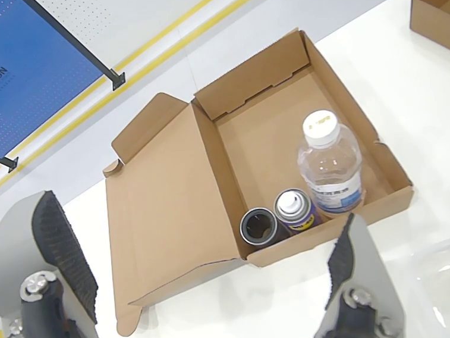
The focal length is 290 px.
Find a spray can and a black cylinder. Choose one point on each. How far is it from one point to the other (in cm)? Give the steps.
Spray can: at (292, 206), depth: about 32.3 cm
Black cylinder: at (258, 228), depth: about 37.9 cm
Difference across the image: about 4.1 cm
Depth difference = 37.9 - 32.3 = 5.6 cm
Distance = sqrt(difference across the image^2 + depth difference^2) = sqrt(4.1^2 + 5.6^2) = 6.9 cm
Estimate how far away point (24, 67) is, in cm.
214.3
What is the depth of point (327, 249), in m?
0.390
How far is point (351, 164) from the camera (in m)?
0.280
